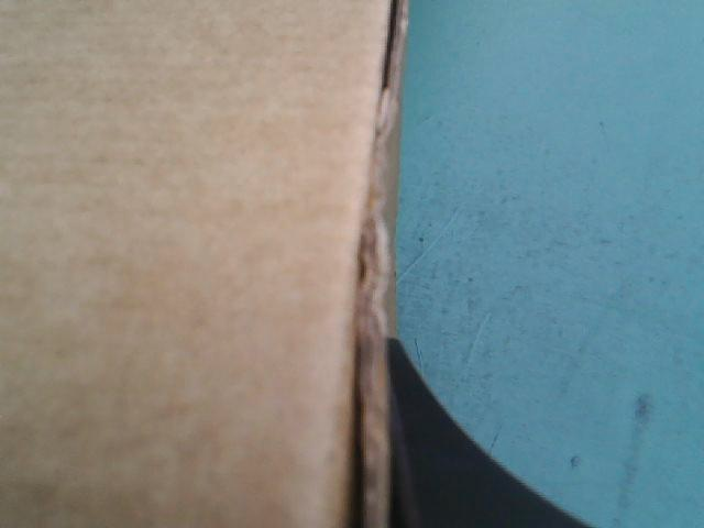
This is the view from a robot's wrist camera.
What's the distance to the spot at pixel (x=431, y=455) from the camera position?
7.6 centimetres

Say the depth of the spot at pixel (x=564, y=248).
26.2 centimetres

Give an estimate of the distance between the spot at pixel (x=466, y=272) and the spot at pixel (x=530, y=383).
5.7 centimetres

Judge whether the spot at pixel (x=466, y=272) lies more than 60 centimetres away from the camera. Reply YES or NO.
NO

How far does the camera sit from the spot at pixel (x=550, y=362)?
24.0 centimetres

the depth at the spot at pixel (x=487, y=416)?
23.2 centimetres

